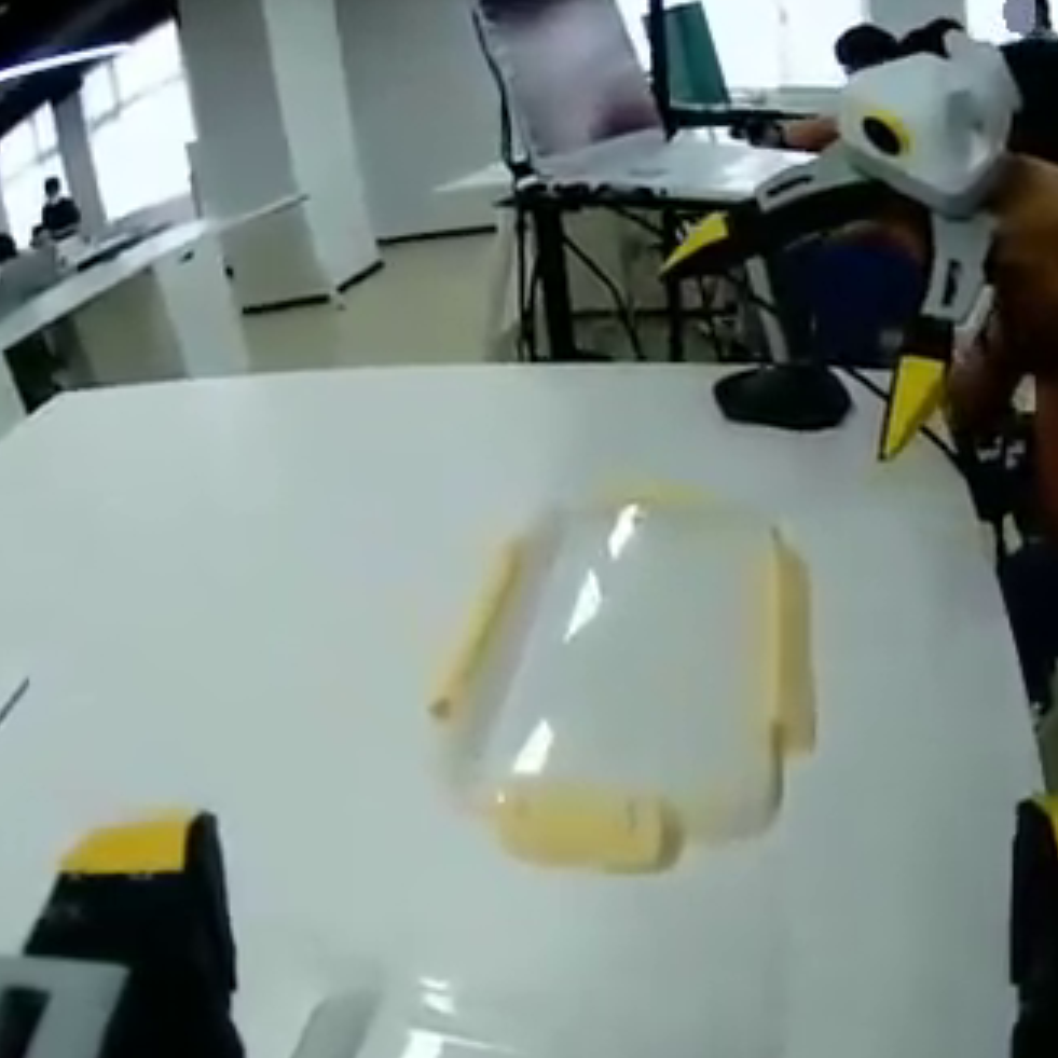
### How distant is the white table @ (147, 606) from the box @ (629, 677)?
Just about 33 centimetres.

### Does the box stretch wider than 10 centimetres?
Yes.

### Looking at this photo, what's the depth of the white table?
Roughly 38 centimetres from the viewpoint.

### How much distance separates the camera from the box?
I'd say 30 centimetres.

